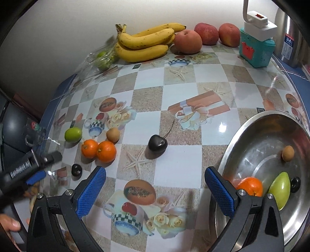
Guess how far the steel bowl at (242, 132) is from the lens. ~118 mm
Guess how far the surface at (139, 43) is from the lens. ~246 mm
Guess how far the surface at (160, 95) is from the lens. ~219 mm
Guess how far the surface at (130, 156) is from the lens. ~191 mm
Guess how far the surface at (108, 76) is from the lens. ~313 mm
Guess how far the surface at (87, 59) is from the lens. ~378 mm
